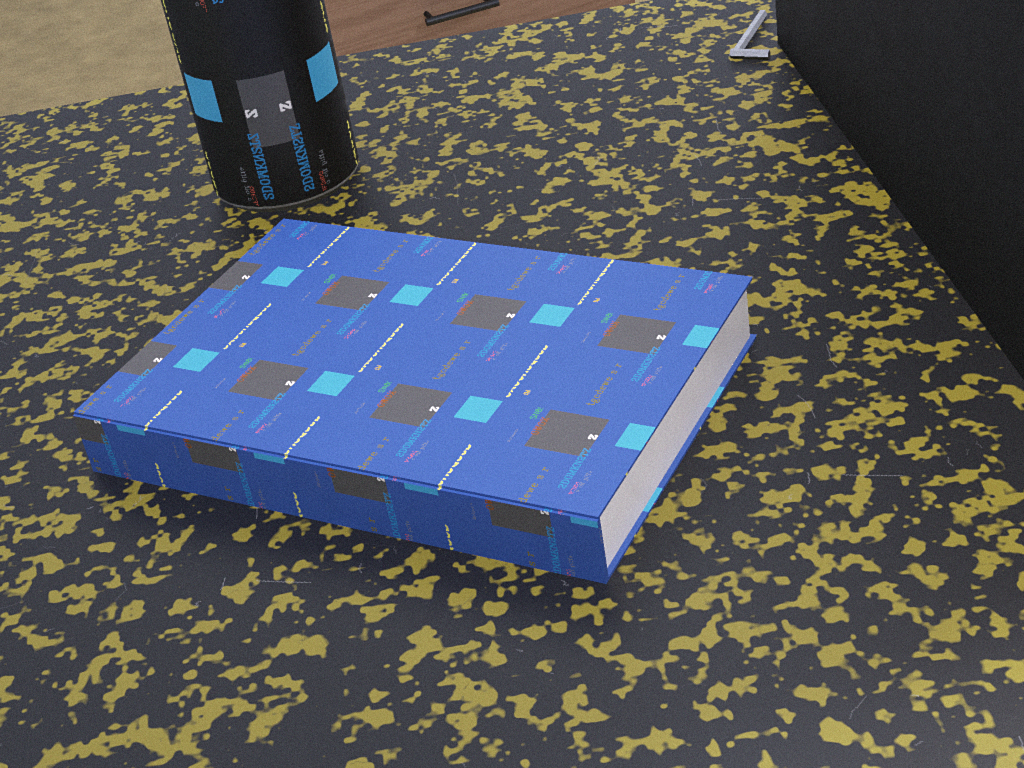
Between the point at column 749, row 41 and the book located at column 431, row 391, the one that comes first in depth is the book located at column 431, row 391.
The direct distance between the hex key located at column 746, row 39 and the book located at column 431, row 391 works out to 325 mm.
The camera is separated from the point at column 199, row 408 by 544 mm.
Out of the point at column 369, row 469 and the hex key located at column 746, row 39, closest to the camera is the point at column 369, row 469.
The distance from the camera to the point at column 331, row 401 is 536 mm.
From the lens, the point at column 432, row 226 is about 676 mm away.
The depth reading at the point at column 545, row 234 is 657 mm.
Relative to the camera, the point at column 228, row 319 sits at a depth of 588 mm.
